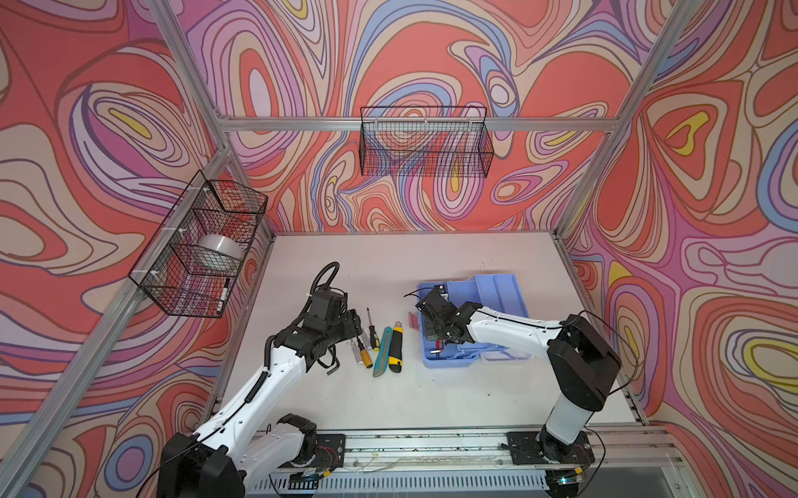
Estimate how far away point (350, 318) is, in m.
0.738
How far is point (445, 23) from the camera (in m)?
0.768
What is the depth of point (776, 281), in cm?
54.7
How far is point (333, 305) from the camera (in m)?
0.639
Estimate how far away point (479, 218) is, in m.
1.236
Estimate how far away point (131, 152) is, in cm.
64.4
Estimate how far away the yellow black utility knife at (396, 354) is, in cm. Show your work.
Edges: (396, 334), (396, 373)
Actual span ≈ 11.5 cm
Span in pixels = 373 − 334 = 39 px
Focal length ≈ 300 px
Depth = focal length × actual span ÷ span in pixels = 300 × 11.5 ÷ 39 = 88.5 cm
